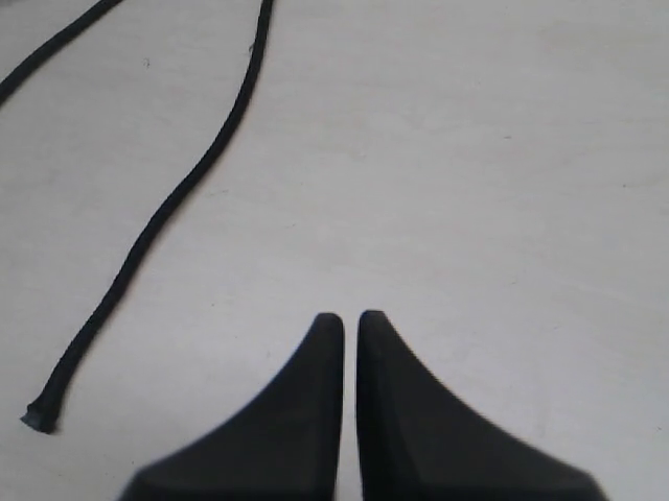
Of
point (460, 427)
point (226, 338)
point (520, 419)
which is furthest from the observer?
point (226, 338)

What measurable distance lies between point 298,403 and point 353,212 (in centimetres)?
18.8

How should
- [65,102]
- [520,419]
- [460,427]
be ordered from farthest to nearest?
[65,102] → [520,419] → [460,427]

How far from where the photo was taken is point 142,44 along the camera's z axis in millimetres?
317

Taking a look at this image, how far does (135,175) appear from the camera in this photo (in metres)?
0.277

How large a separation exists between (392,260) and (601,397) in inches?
4.12

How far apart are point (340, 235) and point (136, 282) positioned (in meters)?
0.102

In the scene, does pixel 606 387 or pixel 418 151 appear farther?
pixel 418 151

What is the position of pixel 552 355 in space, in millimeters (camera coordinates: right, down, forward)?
(95, 54, 225)

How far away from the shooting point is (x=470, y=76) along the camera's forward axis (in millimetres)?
290

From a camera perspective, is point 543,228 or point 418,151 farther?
point 418,151

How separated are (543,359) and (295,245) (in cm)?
12.3

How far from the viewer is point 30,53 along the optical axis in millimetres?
319

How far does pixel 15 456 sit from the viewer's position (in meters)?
0.223

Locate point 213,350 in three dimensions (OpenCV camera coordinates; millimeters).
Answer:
(-55, 54, 236)

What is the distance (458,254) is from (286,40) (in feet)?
0.545

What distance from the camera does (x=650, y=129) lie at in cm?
26.8

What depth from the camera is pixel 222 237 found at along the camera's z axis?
25.9 cm

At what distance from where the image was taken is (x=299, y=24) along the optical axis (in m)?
0.315

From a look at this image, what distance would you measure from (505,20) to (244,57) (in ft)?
0.511

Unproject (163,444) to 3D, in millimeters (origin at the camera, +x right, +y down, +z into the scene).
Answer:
(-72, 91, 221)

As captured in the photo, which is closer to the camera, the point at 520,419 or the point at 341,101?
the point at 520,419

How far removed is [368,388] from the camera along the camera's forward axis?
0.298ft
